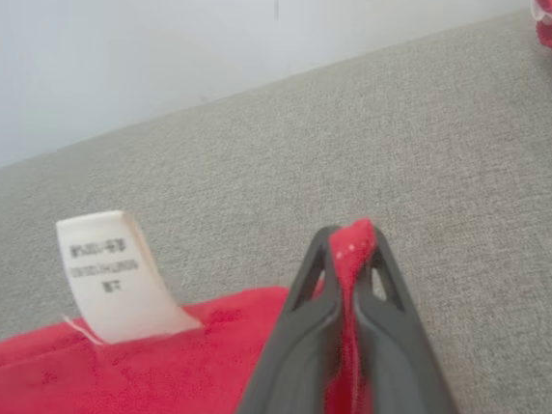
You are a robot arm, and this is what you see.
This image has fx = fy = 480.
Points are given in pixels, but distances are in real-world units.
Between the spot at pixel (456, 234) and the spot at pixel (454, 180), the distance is 2.7 cm.
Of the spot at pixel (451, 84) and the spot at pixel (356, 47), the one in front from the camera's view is the spot at pixel (451, 84).
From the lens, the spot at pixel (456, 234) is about 15.6 cm away.
